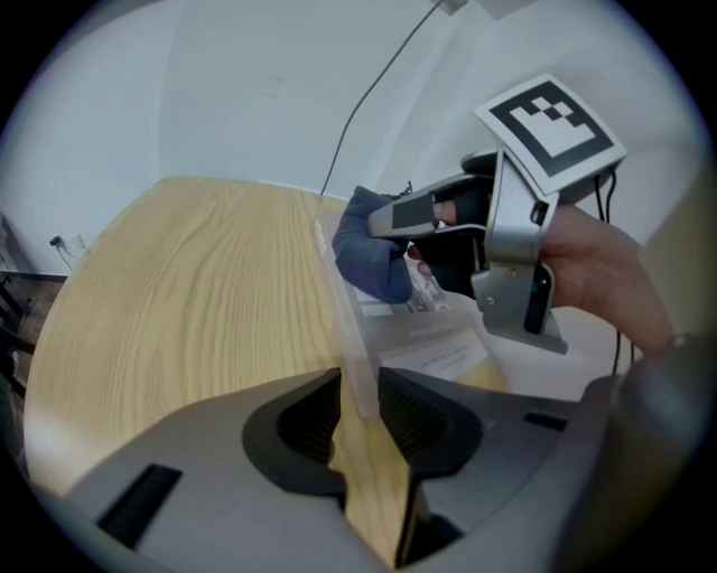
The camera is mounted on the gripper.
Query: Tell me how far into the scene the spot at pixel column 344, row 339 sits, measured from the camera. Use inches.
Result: 5.6
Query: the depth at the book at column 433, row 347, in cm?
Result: 15.0
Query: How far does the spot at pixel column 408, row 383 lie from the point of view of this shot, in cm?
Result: 7.9
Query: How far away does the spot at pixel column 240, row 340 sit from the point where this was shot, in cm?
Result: 11.5
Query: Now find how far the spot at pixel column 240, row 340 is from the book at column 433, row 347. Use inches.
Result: 6.7
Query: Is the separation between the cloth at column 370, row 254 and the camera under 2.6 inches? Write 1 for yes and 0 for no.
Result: 0
